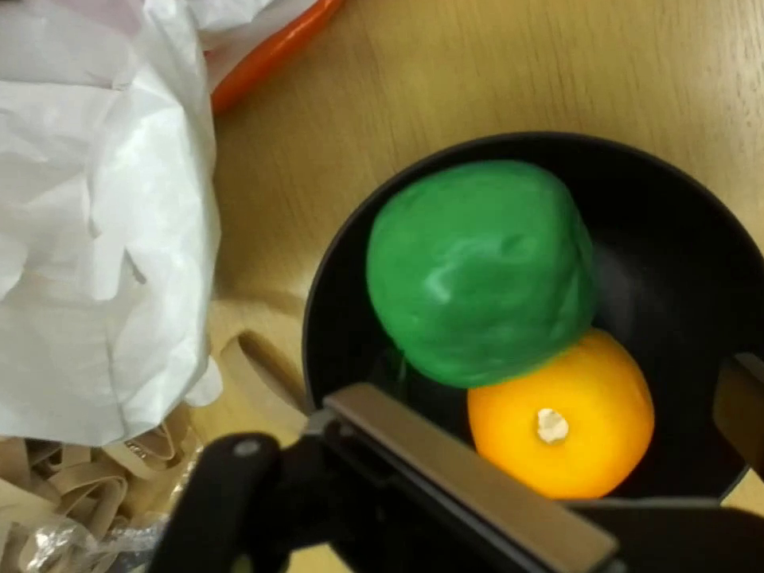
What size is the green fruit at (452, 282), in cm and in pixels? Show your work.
True size ≈ 7.4 cm
Endpoints: (375, 310), (587, 234)
Apparent size = sqrt((587 - 375)^2 + (310 - 234)^2) = 225 px
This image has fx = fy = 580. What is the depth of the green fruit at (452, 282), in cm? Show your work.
Distance = focal length * true size / apparent size = 580 * 7.4 / 225 = 19.1 cm
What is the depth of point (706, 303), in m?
0.230
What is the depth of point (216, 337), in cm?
29.5
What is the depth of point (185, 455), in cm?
31.5
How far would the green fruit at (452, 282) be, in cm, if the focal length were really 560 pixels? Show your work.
Distance = focal length * true size / apparent size = 560 * 7.4 / 225 = 18.4 cm
